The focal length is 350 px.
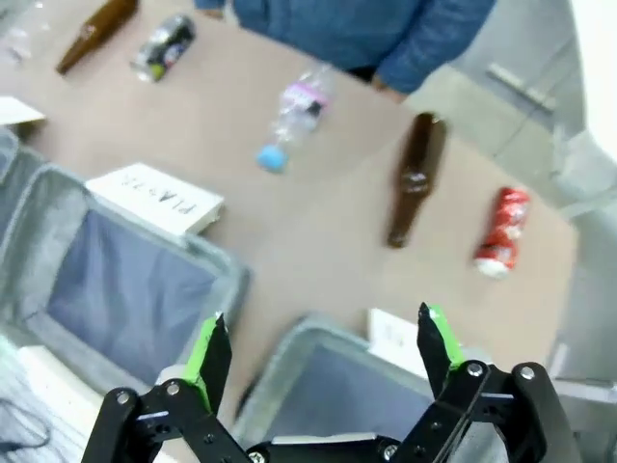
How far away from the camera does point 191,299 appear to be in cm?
40.3

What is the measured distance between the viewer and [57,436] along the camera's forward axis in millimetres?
329

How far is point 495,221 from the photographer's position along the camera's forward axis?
46.0 centimetres

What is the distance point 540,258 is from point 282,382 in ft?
1.37

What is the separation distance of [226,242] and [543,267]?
18.41 inches

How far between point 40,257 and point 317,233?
387 mm

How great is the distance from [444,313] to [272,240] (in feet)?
0.79

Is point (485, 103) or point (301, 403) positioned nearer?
point (301, 403)

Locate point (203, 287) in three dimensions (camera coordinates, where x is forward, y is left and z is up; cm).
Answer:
(40.6, 13.2, -6.0)

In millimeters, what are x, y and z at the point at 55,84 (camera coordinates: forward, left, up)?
(448, 449, 269)

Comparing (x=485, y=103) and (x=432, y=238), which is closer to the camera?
(x=432, y=238)

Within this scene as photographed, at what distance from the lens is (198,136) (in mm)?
452

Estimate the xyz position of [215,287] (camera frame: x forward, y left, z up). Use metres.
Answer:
(0.406, 0.117, -0.059)

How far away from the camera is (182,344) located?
0.39 meters

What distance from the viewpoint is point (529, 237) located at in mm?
468

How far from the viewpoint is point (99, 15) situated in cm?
46.7

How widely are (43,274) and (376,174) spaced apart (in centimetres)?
48.1

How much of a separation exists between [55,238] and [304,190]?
13.83 inches

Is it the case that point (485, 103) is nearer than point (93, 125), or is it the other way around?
point (93, 125)

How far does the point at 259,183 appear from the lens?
0.44 m

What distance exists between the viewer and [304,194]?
1.463 feet
